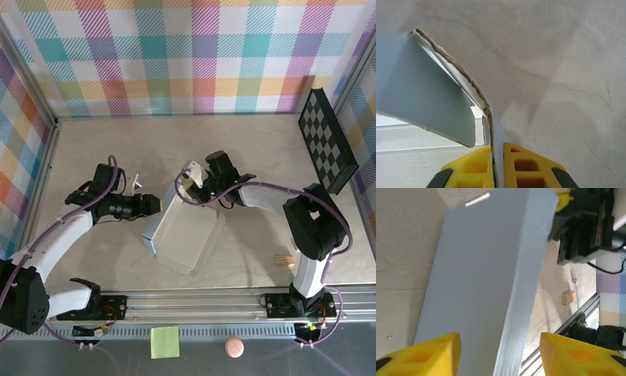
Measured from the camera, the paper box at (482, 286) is 12.5 centimeters away.
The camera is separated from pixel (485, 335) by 11.5 centimeters.
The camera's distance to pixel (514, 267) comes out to 10.7 centimeters.
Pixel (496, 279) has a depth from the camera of 11.6 centimeters.
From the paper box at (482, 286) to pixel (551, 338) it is 6.7 centimeters.
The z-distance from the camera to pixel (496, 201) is 13.0 centimeters.
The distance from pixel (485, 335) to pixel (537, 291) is 26.6 centimeters.
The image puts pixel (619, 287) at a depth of 65.1 centimeters.
